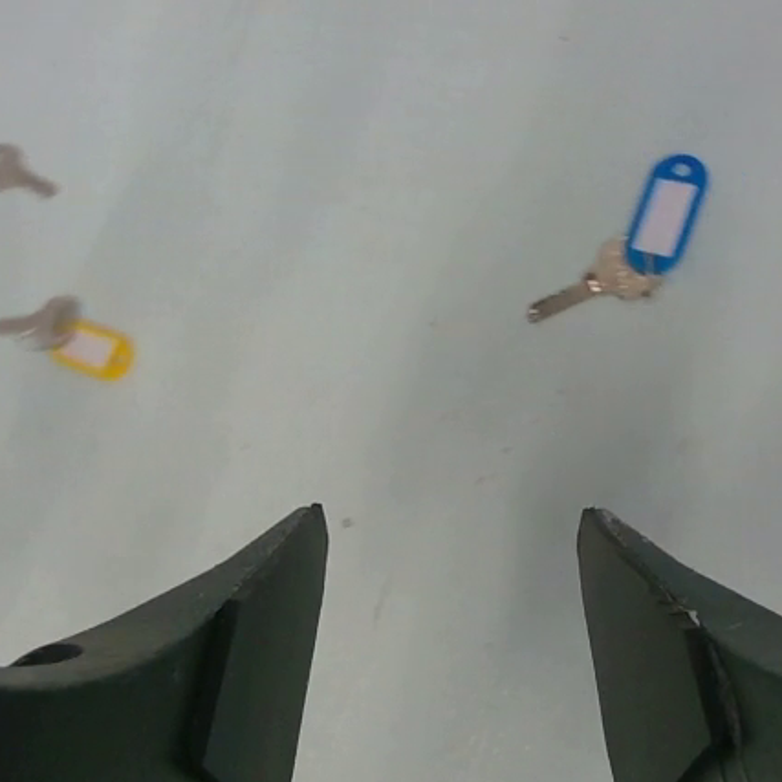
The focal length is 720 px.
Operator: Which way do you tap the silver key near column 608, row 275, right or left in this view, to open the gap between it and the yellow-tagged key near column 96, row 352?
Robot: right
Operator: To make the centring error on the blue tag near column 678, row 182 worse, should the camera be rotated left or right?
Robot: left
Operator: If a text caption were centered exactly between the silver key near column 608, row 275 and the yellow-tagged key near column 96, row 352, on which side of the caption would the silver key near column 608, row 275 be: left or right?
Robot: right
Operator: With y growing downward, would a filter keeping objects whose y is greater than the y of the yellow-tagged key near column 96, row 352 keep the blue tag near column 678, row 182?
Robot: no
